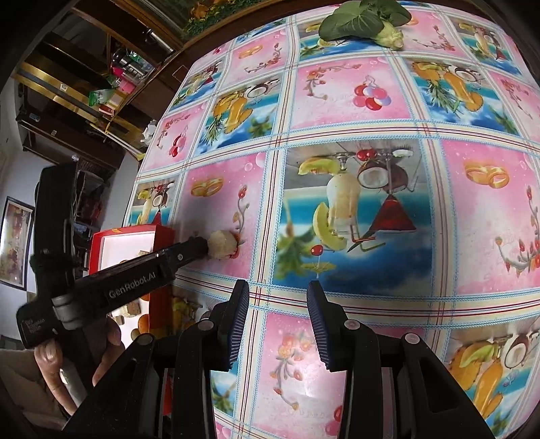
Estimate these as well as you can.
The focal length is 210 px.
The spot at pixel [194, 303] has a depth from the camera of 20.2 cm.
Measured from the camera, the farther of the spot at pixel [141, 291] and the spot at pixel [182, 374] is the spot at pixel [141, 291].
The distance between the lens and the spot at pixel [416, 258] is 12.2 cm.
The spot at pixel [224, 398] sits 15.7 cm from the camera.
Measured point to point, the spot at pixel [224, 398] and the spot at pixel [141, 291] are 13.5 cm apart.
